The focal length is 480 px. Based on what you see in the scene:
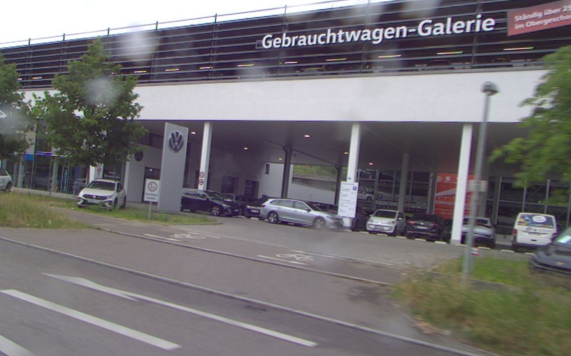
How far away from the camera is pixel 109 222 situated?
17443mm

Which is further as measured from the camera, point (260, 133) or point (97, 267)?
point (260, 133)

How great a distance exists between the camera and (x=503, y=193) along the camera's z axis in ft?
188

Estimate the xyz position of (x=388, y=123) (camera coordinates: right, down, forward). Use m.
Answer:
(5.59, -2.89, 27.72)

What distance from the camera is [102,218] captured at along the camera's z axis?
60.5ft

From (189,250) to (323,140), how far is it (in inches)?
998

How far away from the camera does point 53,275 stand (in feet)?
26.2

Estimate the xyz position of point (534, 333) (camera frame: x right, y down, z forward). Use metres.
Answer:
(3.49, 2.12, 7.12)

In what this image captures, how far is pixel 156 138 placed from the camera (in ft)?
163

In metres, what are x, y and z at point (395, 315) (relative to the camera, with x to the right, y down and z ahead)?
(1.86, 2.29, 8.46)

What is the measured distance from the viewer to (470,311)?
311 inches

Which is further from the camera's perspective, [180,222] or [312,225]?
[312,225]

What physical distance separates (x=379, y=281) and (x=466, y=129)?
1701 centimetres

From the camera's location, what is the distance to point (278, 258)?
42.2 feet

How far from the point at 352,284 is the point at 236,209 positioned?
765 inches

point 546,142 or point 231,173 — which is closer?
point 546,142

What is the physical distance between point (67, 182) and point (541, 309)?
122 feet

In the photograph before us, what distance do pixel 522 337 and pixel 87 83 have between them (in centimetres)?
2364

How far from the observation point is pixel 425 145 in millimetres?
34729

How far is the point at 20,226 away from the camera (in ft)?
45.6

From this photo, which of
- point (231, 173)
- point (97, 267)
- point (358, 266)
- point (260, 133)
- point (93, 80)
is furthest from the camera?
point (231, 173)

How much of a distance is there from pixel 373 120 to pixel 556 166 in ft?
67.8

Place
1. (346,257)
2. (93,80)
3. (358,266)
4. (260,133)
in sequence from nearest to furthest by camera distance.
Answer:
(358,266) < (346,257) < (93,80) < (260,133)
